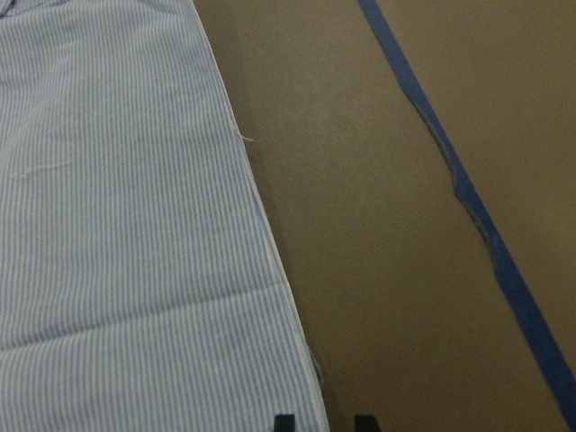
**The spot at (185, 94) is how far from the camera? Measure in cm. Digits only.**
23.6

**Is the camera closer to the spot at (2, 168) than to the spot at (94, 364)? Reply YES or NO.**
NO

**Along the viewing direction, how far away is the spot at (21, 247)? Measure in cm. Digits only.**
20.7

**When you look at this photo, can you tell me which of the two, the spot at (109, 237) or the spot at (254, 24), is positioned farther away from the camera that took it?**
spot at (254, 24)

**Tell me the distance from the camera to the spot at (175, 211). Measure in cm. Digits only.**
20.4

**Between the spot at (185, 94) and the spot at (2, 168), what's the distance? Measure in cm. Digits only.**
11.0

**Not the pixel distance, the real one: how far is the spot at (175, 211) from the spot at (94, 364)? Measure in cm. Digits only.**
7.6

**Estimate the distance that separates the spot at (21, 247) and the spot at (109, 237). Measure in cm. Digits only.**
4.6

